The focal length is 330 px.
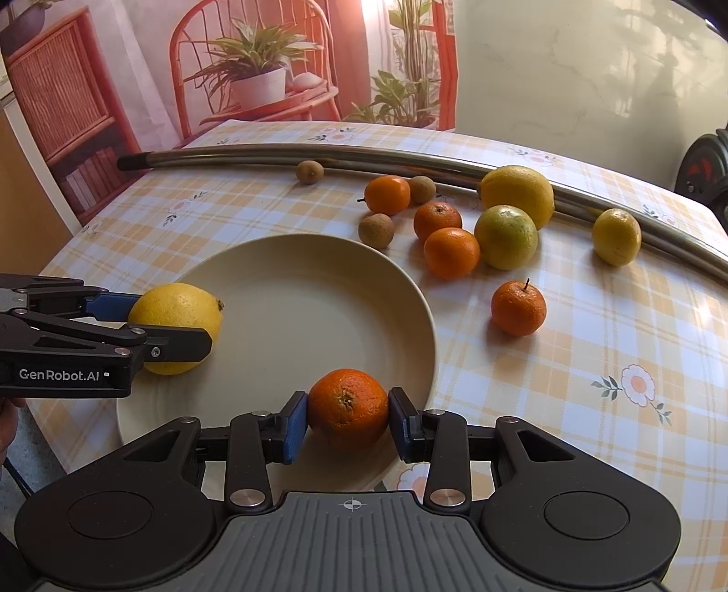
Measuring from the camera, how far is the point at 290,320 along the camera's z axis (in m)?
0.226

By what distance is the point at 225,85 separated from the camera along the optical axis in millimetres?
611

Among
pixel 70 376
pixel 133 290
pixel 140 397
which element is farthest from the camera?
pixel 133 290

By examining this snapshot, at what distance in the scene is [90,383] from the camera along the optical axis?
0.101m

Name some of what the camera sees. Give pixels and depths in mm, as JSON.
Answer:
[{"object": "greenish citrus", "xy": [505, 237], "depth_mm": 209}, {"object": "orange mandarin", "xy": [348, 405], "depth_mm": 126}, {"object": "long steel pole", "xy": [364, 157], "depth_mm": 327}]

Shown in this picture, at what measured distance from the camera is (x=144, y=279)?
0.287 m

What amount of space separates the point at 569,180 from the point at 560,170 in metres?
0.026

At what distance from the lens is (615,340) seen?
0.181 meters

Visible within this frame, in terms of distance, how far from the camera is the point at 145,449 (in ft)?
0.231

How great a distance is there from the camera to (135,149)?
1.894 feet

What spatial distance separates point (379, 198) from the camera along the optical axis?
0.275 meters

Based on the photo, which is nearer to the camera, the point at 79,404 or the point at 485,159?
the point at 79,404

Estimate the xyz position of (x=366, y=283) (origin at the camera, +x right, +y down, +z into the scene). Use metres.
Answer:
(0.012, -0.023, 0.224)

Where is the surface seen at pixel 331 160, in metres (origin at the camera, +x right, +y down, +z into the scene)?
(-0.018, -0.172, 0.344)

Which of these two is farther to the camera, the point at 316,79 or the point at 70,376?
the point at 316,79

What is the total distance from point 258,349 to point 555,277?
0.729 feet

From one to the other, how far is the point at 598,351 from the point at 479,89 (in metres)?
1.277

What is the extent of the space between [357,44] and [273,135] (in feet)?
1.731
